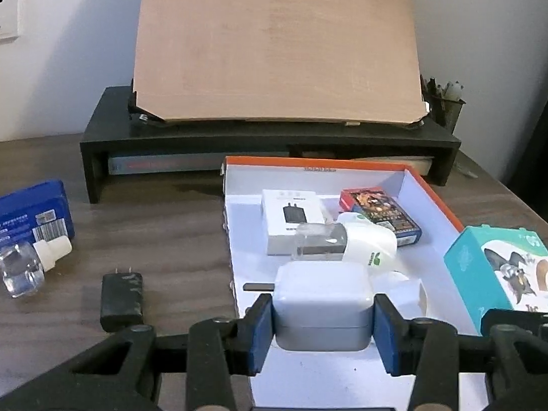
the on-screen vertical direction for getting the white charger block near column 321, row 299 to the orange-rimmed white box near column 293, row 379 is down
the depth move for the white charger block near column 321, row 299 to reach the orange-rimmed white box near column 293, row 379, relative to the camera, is farther
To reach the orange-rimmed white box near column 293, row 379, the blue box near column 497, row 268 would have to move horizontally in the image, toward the left.
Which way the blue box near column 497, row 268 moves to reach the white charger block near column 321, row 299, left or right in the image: left.
